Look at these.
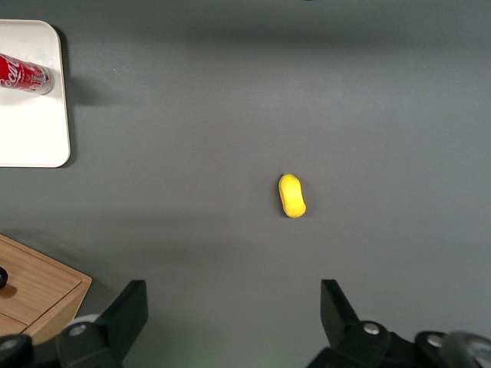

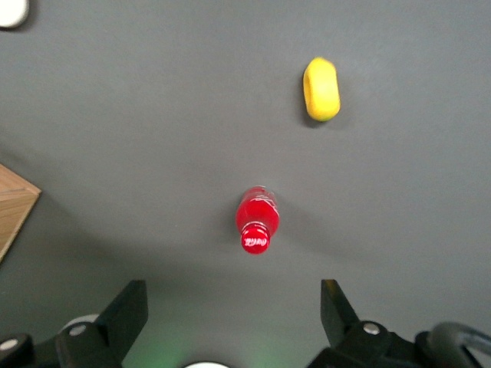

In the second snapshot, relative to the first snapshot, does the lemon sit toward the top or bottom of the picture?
top
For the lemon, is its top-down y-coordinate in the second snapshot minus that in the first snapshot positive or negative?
negative
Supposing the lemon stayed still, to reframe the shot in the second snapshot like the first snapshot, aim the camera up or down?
up
